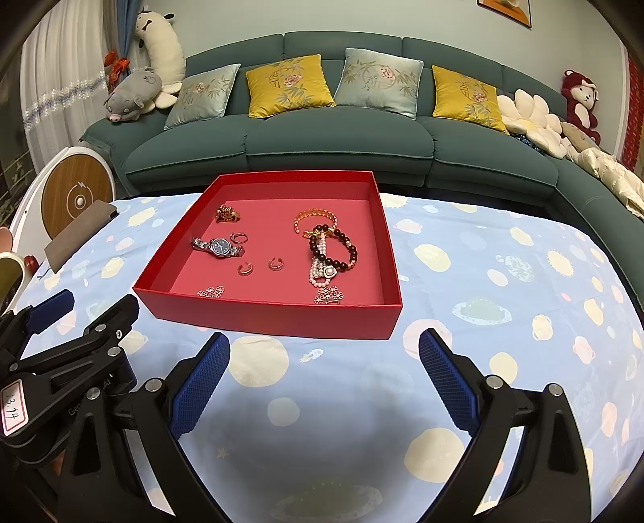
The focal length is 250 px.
[request] What's the distance to the spot at pixel (406, 413) from the camera position?
[reply] about 15.4 cm
[request] distance camera the spot at pixel (310, 184)
[reply] about 35.9 cm
[request] If you measured from the camera, would the spot at pixel (249, 148) or the spot at pixel (322, 68) be closer?
[reply] the spot at pixel (249, 148)
[request] How far is the spot at pixel (298, 87) from where the picture was taken?
[reply] about 98.0 cm
[request] What is the distance between the camera and the spot at pixel (266, 132)?
[reply] about 82.9 cm
[request] Distance between the spot at pixel (298, 87) and the spot at pixel (249, 148) please
[reply] about 46.5 cm
[request] Estimate the distance from the camera to the spot at pixel (341, 182).
[reply] about 35.4 cm
